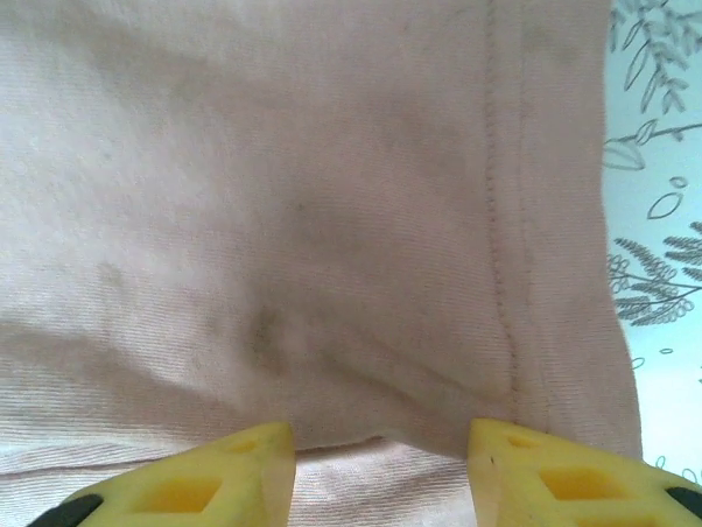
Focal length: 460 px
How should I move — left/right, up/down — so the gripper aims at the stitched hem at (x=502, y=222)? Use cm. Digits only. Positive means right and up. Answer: (2.6, 3.9)
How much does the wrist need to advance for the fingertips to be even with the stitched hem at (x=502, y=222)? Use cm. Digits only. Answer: 2.4
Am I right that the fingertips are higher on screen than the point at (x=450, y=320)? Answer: no
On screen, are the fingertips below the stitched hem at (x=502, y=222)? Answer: yes
